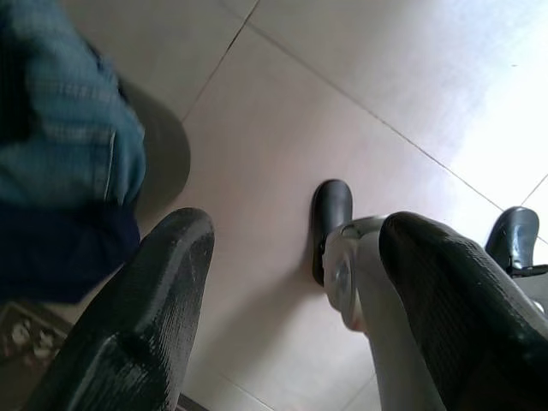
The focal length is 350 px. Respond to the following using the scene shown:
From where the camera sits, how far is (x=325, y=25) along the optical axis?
57.8cm

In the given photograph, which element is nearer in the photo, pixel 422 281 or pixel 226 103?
pixel 422 281

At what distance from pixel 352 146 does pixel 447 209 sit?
199 mm

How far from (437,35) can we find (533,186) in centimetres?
30.7

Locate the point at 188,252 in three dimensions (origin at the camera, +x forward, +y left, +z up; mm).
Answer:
(75, 19, -10)

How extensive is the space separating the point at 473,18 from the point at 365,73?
19.7 cm

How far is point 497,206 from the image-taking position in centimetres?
61.0

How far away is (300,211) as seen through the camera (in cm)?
61.7

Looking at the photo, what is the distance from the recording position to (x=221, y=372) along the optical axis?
68.2 cm

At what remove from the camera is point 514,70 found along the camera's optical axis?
57.9 cm

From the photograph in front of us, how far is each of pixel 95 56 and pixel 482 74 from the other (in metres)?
0.586

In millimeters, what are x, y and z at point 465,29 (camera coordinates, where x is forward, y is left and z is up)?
(571, -311, 293)

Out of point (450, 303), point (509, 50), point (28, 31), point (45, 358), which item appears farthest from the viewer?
point (45, 358)

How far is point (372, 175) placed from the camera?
1.974 feet

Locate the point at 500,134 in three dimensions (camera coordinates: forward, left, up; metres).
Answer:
(0.591, -0.383, 0.123)

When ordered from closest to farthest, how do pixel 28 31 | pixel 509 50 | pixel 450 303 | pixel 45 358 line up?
pixel 450 303 → pixel 28 31 → pixel 509 50 → pixel 45 358

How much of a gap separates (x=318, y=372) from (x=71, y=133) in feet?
1.956

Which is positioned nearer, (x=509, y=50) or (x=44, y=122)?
(x=44, y=122)

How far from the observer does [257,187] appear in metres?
0.616

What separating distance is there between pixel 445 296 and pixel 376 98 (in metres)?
0.571

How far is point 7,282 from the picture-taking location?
33.9 cm

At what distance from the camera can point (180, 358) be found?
7.1 cm

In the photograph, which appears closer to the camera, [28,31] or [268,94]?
[28,31]
